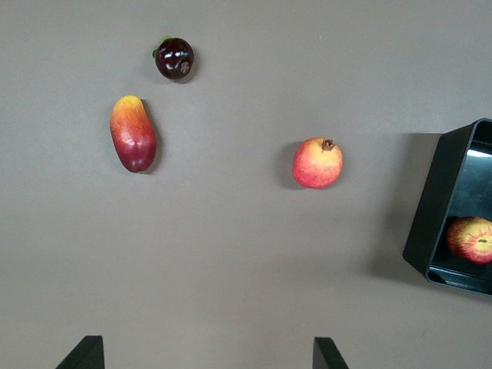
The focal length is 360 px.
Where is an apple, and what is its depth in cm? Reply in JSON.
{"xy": [318, 160], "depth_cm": 52.7}
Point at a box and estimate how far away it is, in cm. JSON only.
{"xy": [473, 180], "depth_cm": 59.4}
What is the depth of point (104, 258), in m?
0.638
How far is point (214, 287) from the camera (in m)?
0.638
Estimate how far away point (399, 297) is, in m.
0.627
